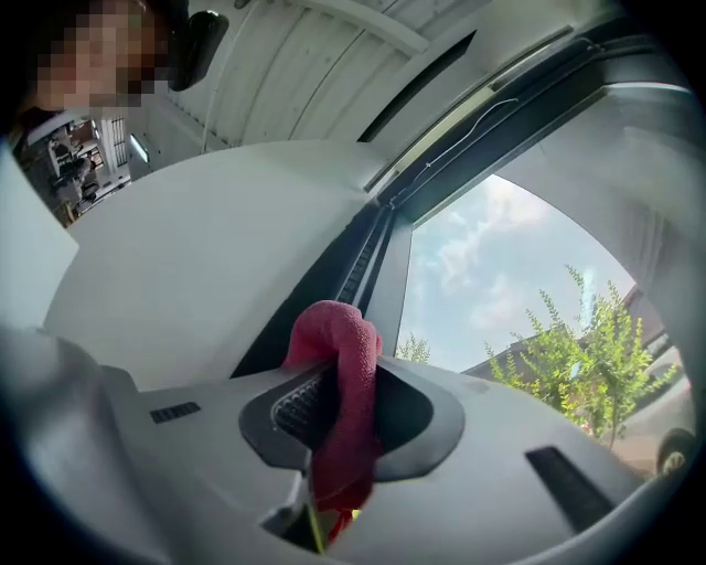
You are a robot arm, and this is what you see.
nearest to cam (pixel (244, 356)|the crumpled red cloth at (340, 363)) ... crumpled red cloth at (340, 363)
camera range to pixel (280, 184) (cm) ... 24
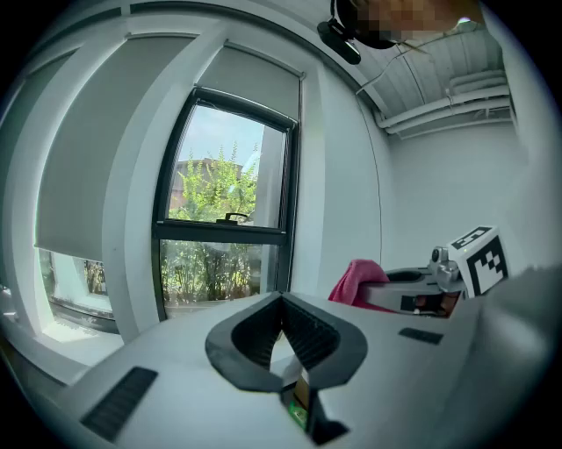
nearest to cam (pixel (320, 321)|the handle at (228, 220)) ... pixel (320, 321)
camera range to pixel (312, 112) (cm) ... 71
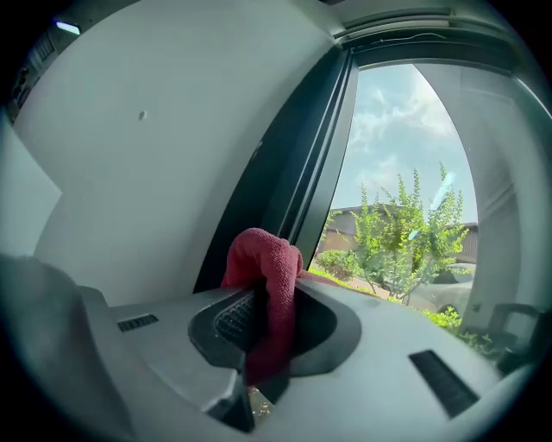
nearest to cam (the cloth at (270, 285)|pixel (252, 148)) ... cloth at (270, 285)
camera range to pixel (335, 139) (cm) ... 17
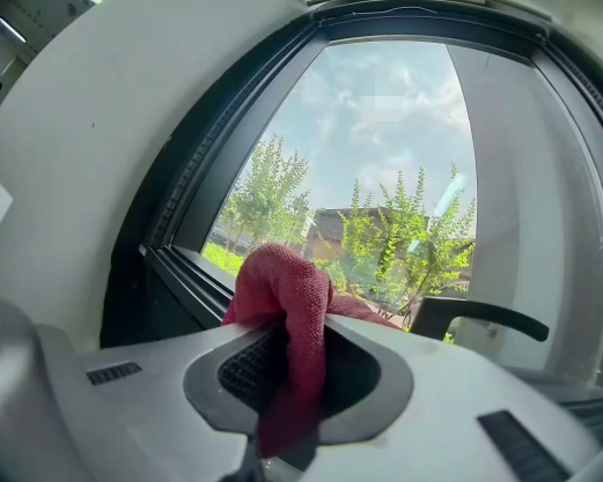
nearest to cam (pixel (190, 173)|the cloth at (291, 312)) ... cloth at (291, 312)
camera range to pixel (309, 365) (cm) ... 8
